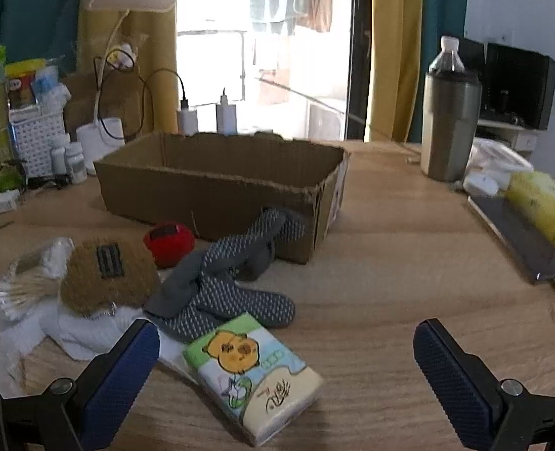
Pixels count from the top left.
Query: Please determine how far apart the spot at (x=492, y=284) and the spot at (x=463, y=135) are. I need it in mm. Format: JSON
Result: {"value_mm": 245}
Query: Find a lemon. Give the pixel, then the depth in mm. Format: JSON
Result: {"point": null, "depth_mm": null}
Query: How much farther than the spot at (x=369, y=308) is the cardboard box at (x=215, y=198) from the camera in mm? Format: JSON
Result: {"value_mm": 39}
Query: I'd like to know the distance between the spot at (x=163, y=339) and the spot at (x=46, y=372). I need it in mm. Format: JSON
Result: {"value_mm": 96}
